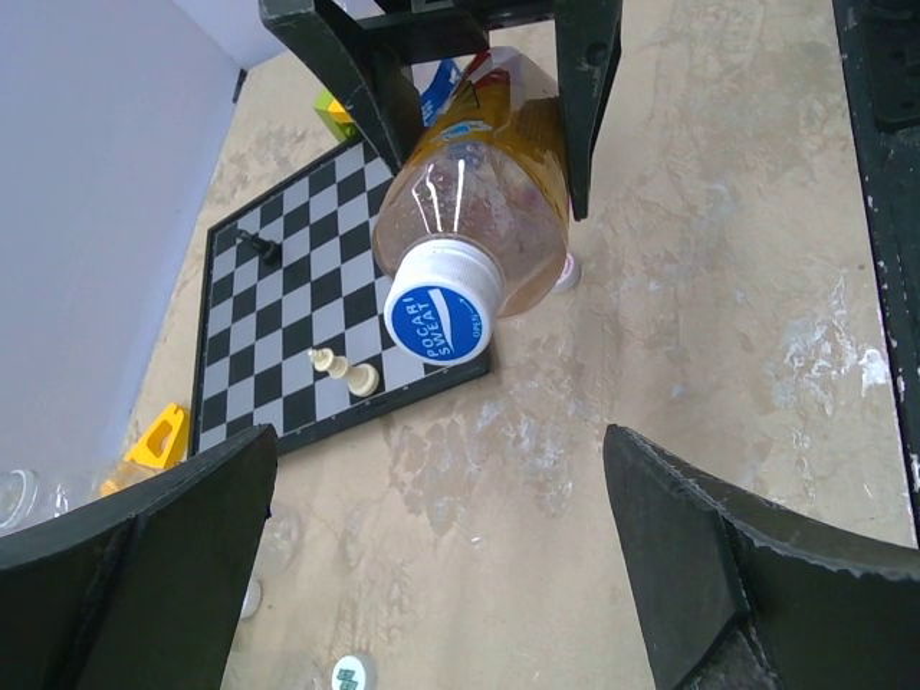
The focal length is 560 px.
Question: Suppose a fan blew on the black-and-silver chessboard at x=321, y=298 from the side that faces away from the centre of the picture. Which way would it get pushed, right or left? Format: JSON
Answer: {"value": "right"}

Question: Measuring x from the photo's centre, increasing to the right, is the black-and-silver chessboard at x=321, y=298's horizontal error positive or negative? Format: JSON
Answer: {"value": "negative"}

